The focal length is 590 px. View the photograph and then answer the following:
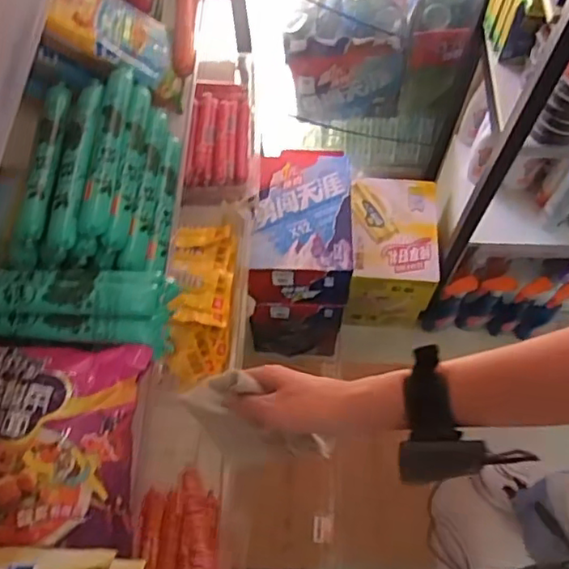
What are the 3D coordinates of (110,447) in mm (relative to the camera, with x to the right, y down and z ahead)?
(-117, 108, 417)

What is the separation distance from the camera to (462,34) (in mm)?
1206

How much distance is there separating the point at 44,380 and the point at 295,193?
0.838 metres

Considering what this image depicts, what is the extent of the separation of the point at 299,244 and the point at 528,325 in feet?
2.471

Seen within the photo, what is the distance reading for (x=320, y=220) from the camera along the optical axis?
116.1 cm

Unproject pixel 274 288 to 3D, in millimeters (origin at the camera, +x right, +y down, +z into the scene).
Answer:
(-19, 4, 1206)

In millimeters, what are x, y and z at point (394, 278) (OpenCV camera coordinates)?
(241, -17, 1292)

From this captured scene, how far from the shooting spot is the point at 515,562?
1286 mm

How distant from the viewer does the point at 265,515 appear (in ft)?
3.755

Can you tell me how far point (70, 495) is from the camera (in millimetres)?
398

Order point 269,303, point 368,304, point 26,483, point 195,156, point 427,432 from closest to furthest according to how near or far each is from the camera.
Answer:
point 26,483, point 427,432, point 195,156, point 269,303, point 368,304

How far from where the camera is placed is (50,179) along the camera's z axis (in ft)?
1.579

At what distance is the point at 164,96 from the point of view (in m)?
0.579

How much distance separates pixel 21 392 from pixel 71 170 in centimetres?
17.7

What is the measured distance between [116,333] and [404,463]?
25.3cm

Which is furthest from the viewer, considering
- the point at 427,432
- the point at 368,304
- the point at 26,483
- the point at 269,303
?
the point at 368,304

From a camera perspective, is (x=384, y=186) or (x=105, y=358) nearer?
(x=105, y=358)

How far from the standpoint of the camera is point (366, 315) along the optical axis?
152.8 cm

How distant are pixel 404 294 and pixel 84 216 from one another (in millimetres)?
972

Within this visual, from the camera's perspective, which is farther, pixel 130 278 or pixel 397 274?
pixel 397 274

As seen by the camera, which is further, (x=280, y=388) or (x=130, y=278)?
(x=280, y=388)

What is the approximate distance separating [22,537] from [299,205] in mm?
885

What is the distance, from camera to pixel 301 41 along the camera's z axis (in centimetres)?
130.0
